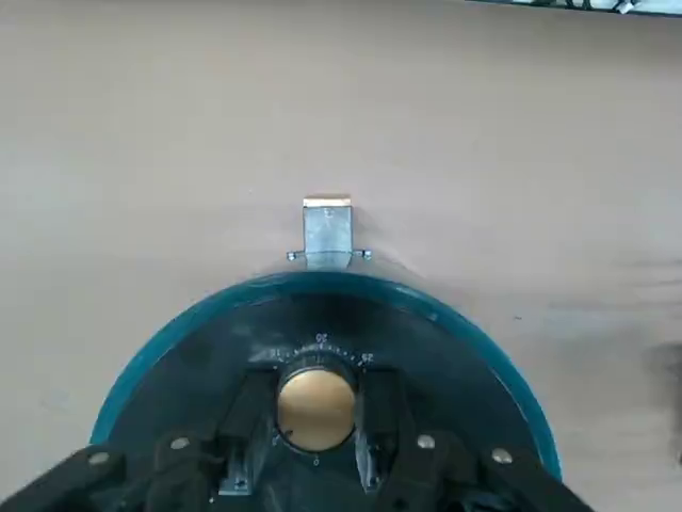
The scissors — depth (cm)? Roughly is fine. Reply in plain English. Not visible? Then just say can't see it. can't see it
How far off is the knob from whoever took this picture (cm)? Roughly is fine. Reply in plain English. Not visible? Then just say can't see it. The camera depth at the knob is 15 cm.
